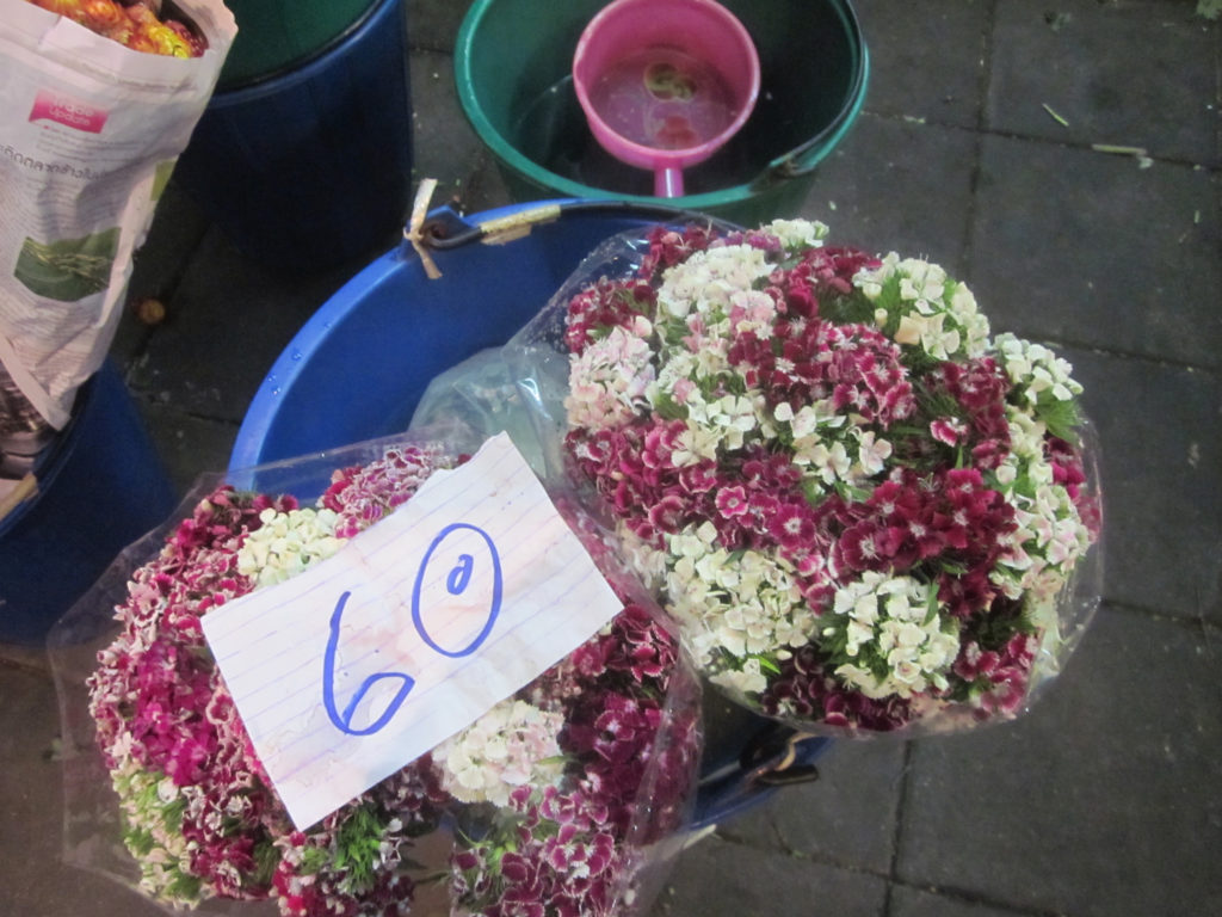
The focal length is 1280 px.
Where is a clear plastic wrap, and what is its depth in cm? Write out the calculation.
Location: (822, 474)
Edges: (563, 289), (1072, 651)
Apparent size = √((1072 - 563)² + (651 - 289)²) = 625 px
Actual size ≈ 24.5 cm
Depth = focal length · actual size / apparent size = 1280 · 24.5 / 625 = 50.2 cm
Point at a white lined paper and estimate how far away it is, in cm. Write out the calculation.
Location: (390, 635)
Edges: (254, 739), (562, 522)
Apparent size = √((562 - 254)² + (739 - 522)²) = 377 px
Actual size ≈ 14.1 cm
Depth = focal length · actual size / apparent size = 1280 · 14.1 / 377 = 47.9 cm
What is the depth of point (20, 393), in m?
0.614
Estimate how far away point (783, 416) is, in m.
0.493
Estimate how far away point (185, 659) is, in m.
0.488
